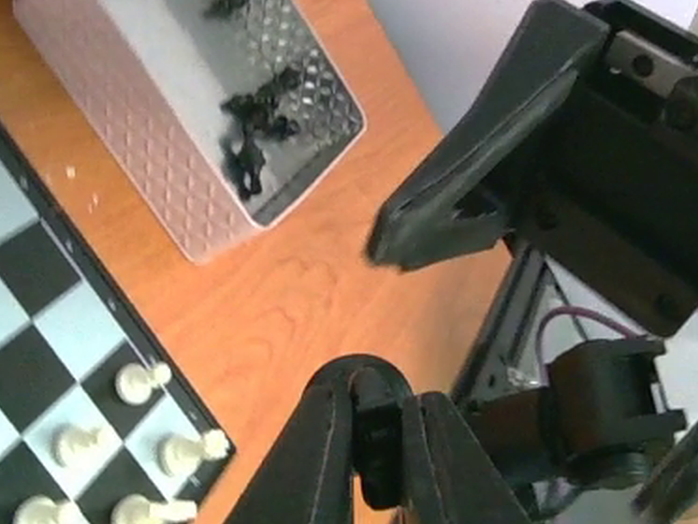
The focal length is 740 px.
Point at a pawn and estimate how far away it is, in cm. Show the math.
Pixel: (139, 382)
Endpoints: (116, 384), (165, 384)
Apparent size = 165 - 116 = 49 px
Physical size ~ 2.1 cm
Depth = focal length * physical size / apparent size = 740 * 2.1 / 49 = 31.7 cm
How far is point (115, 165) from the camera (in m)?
0.378
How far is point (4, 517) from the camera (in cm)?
25.1
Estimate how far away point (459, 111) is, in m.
0.798
